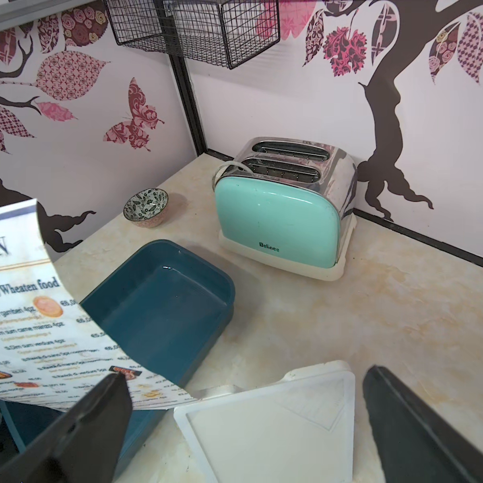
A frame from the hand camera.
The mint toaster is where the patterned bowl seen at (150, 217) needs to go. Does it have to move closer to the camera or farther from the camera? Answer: Closer.
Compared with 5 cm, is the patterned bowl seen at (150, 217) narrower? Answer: No.
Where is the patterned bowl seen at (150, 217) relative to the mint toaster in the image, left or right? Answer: Left.
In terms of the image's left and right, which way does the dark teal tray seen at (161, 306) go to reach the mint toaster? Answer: Right.
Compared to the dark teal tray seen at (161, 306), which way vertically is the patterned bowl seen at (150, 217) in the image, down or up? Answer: Up.
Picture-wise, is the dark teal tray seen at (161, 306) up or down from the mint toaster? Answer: Down.
